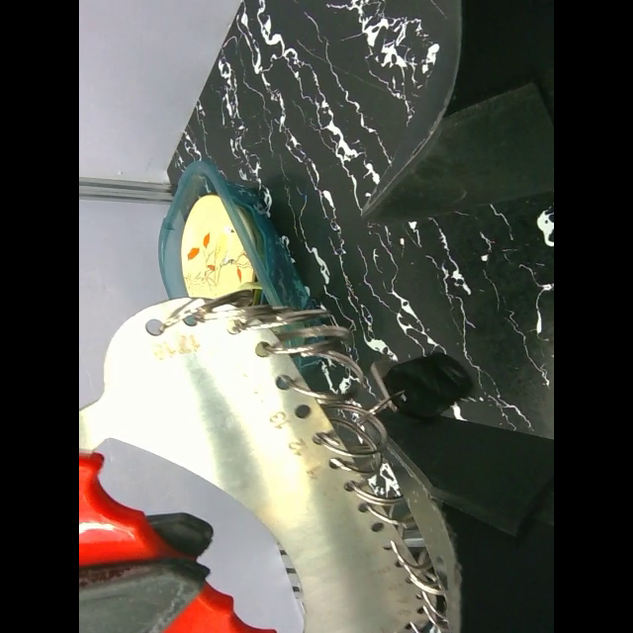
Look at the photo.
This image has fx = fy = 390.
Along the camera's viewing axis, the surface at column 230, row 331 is 0.089 m out.
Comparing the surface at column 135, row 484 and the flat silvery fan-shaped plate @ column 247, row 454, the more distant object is the surface at column 135, row 484.
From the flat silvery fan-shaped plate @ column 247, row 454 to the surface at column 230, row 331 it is 0.035 m.
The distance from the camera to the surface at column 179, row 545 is 0.115 m.
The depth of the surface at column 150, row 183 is 0.805 m.
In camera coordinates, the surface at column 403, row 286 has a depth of 0.413 m.
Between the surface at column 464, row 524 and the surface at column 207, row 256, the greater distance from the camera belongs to the surface at column 207, row 256.
